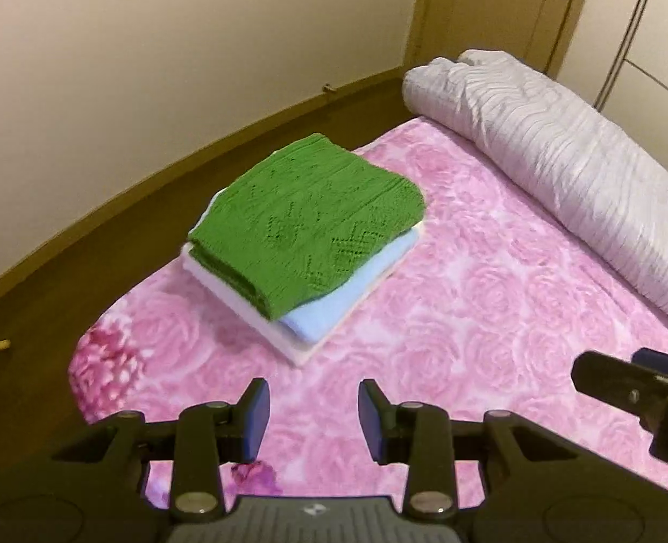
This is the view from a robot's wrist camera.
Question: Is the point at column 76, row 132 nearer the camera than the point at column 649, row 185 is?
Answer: No

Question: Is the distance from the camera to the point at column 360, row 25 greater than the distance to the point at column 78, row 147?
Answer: Yes

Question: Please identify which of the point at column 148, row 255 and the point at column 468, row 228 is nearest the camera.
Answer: point at column 468, row 228

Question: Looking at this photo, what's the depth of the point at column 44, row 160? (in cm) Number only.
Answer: 91.3

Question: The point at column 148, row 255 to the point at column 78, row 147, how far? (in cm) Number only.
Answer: 42.8

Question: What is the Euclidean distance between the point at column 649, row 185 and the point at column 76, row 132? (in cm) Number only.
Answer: 158.2

